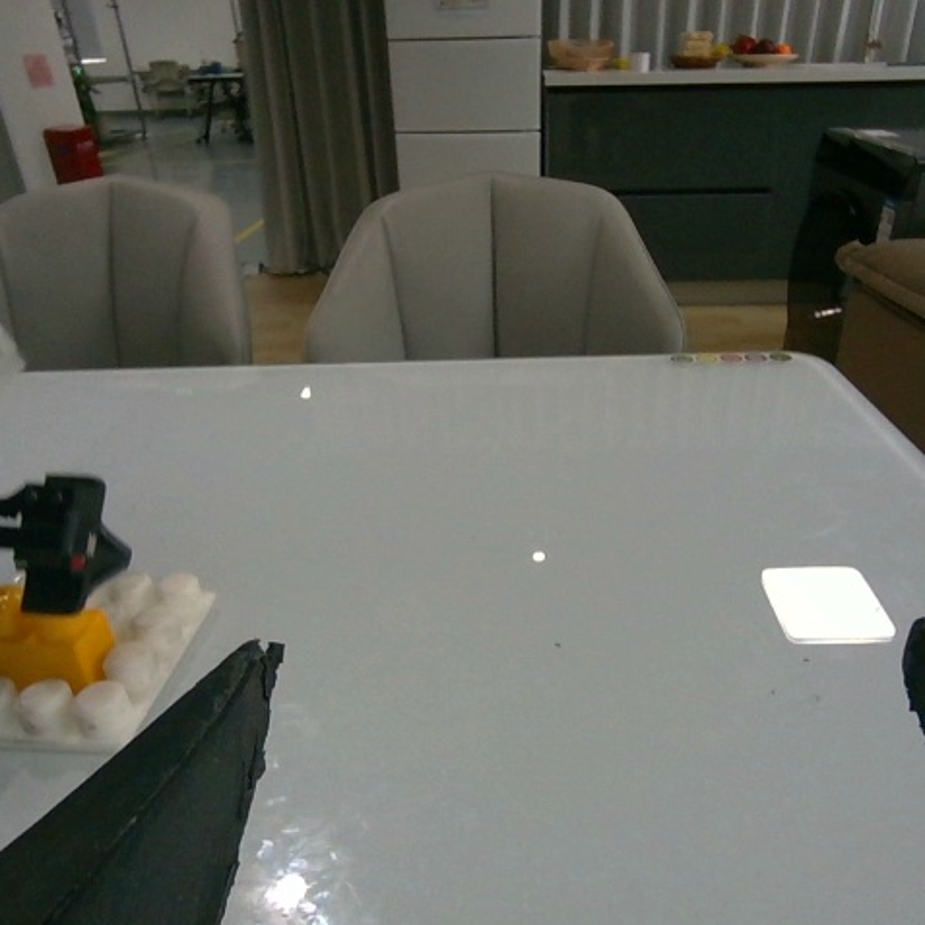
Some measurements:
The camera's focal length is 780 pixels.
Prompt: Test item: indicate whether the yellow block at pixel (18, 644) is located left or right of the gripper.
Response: From what I can see, left.

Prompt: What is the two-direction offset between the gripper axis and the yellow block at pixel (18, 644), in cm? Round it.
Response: The gripper should go 26 cm to the left and 21 cm down.

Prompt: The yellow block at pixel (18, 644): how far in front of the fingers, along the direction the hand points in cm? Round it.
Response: Approximately 23 cm.

